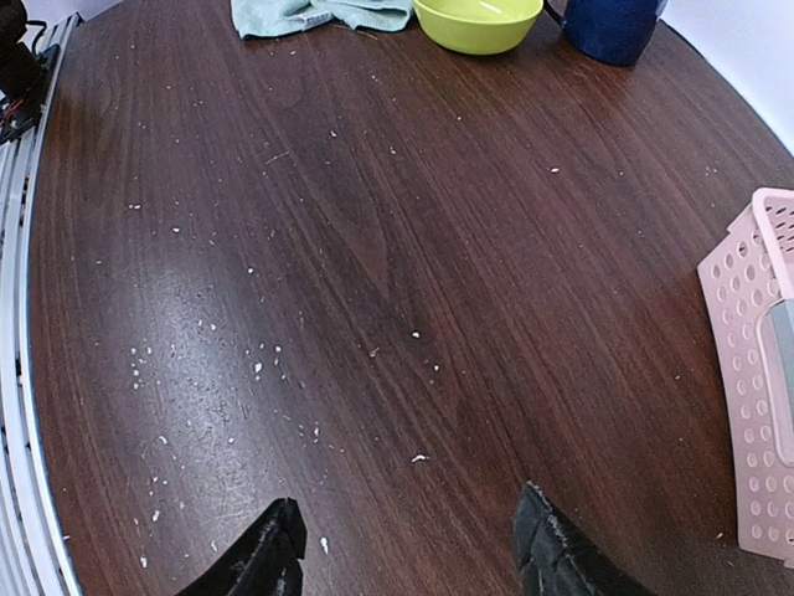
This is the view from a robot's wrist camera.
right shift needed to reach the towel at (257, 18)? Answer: nope
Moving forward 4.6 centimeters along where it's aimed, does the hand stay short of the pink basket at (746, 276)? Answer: yep
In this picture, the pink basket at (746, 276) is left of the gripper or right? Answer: right
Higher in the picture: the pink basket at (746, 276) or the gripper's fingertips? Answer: the pink basket at (746, 276)
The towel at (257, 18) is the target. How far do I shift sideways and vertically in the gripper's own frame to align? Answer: left 150 millimeters, then up 205 millimeters
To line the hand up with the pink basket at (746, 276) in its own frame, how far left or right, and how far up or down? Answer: right 190 millimeters, then up 24 millimeters
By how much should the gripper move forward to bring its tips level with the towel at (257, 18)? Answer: 363 millimeters
